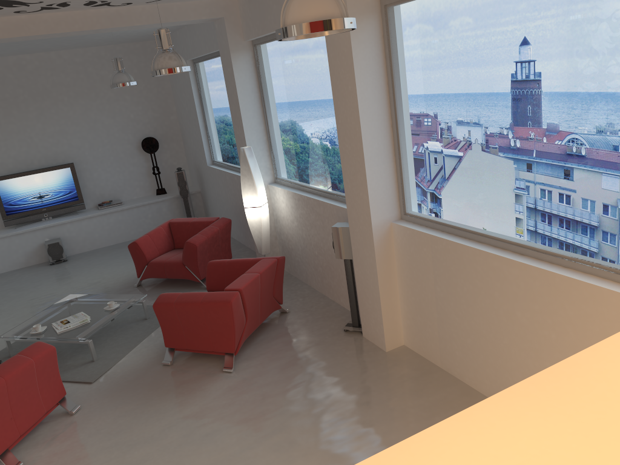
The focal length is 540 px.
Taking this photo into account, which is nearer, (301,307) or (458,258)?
(458,258)

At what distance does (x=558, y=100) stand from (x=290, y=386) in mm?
3042

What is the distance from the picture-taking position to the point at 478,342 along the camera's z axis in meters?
4.03

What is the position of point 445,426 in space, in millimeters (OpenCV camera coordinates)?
(310, 443, 1226)

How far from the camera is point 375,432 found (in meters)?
3.89

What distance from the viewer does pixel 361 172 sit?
178 inches

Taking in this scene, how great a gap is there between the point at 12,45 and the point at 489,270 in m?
7.53

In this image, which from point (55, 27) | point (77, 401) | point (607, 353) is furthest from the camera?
point (55, 27)

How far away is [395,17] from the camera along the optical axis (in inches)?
162

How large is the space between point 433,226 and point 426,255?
24 cm

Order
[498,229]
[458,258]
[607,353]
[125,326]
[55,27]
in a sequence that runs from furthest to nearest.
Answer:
[125,326] → [55,27] → [458,258] → [498,229] → [607,353]

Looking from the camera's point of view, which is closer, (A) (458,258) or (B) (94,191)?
(A) (458,258)

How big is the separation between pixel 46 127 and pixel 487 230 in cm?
853

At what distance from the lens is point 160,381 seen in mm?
4999

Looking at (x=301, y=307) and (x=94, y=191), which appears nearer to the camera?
(x=301, y=307)

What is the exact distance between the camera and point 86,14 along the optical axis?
18.9 ft

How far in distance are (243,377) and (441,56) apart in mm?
3162

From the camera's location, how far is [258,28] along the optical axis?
241 inches

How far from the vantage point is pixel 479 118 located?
11.8 ft

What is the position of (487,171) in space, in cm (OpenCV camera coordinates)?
(121, -42, 367)

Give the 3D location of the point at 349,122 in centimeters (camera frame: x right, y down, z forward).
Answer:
(33, -92, 449)

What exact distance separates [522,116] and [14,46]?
25.1 ft

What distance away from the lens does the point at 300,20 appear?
7.80 feet
